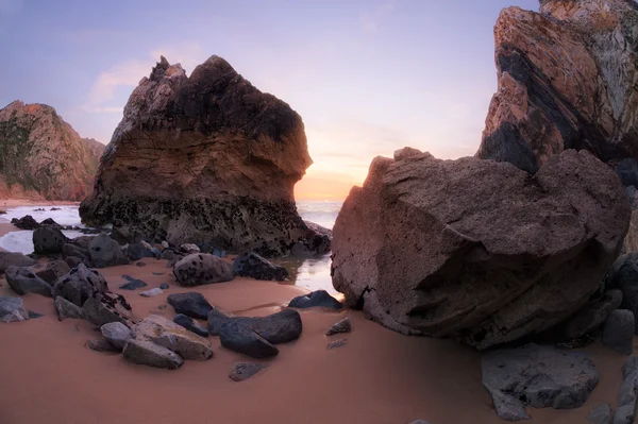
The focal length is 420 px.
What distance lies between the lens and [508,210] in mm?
2379

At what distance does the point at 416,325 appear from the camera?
2561 millimetres

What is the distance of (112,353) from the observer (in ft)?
9.68

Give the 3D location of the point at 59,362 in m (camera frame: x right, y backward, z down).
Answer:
(-1.60, -2.60, 0.93)

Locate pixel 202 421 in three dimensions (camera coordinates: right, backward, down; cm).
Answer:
(-62, -224, 111)

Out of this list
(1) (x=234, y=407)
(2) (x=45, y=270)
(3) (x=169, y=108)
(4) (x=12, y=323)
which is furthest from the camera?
(3) (x=169, y=108)

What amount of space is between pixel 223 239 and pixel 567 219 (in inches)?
334

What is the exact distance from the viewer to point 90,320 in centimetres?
340

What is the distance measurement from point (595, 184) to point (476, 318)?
1092 millimetres

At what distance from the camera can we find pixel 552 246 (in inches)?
87.4

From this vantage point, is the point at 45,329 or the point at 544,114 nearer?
the point at 45,329

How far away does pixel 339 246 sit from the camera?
167 inches

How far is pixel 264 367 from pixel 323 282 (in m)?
4.01

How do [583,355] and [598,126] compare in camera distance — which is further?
[598,126]

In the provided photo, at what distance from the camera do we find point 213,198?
33.3 ft

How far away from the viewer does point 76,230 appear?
10.4 metres

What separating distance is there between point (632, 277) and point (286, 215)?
8529mm

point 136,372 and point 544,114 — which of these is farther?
point 544,114

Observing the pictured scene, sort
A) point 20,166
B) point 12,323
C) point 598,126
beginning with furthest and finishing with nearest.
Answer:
point 20,166, point 598,126, point 12,323

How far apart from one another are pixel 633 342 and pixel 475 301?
3.42 feet

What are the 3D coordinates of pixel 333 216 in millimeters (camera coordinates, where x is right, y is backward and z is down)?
(1300, -38156, 385)

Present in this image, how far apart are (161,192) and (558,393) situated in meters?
9.72

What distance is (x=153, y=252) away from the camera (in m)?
7.69
